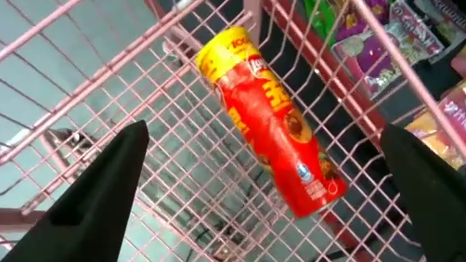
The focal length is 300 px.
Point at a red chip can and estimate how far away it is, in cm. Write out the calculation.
Location: (269, 122)
Opposite edges: (214, 37), (325, 206)
Span in the image = sqrt((325 - 214)**2 + (206 - 37)**2) = 202 px
Real span ~ 19.1 cm
Distance from the camera = focal length * real span / span in the image = 300 * 19.1 / 202 = 28.4 cm
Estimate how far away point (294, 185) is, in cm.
28.8
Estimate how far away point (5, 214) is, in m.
0.299
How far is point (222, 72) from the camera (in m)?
0.294
